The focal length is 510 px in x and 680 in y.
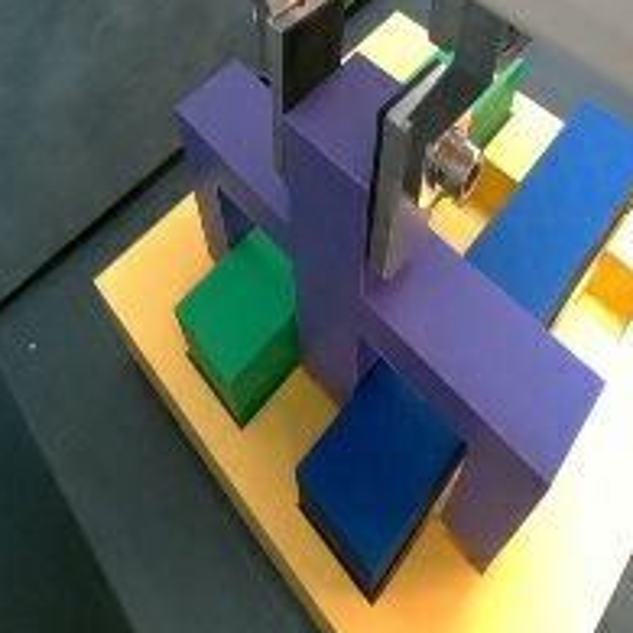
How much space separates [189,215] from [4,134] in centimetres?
13.4

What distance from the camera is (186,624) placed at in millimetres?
232

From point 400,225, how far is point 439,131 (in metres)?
0.024

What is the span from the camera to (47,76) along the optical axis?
0.310 metres

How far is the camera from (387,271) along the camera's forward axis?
13.4 centimetres

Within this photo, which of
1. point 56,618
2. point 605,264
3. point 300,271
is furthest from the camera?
point 605,264

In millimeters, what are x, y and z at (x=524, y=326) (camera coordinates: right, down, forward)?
(60, 2, 147)

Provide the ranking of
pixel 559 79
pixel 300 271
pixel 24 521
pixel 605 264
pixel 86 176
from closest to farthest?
pixel 300 271 < pixel 24 521 < pixel 605 264 < pixel 86 176 < pixel 559 79

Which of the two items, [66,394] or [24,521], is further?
[66,394]

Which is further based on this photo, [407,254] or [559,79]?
[559,79]

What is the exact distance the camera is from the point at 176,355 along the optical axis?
0.230 meters

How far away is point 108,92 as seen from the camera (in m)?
0.328

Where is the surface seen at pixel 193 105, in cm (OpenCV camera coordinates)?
(-4.7, -6.0, 19.1)

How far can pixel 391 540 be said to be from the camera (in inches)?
6.44

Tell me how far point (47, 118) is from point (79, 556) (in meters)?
0.200

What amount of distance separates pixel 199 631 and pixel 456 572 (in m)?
0.118

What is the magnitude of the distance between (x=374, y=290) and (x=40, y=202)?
253 millimetres

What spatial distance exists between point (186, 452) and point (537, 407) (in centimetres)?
18.5

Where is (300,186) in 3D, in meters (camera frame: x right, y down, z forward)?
(-0.005, -0.028, 0.147)

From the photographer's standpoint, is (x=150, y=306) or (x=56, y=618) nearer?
(x=56, y=618)

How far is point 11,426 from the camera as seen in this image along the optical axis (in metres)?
0.262

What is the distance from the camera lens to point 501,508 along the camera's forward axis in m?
0.152

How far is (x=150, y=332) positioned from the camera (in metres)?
0.236
